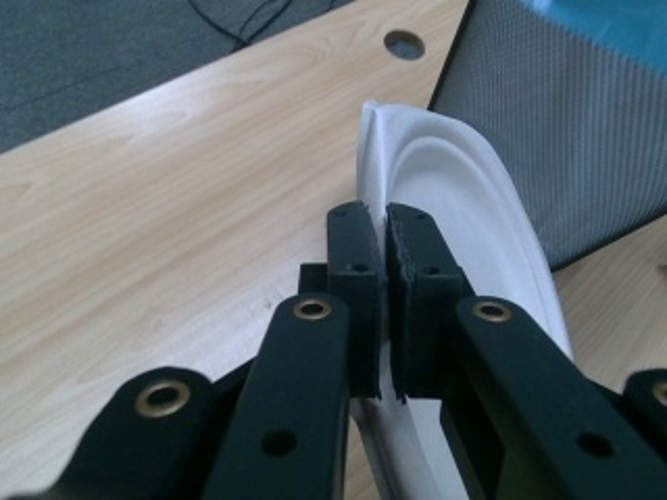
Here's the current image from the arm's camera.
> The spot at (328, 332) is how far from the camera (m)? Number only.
0.072
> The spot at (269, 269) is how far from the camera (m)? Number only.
0.375
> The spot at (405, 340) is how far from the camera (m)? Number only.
0.087
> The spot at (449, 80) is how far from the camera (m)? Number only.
0.326
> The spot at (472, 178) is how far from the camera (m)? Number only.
0.193
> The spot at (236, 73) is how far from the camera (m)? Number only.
0.460
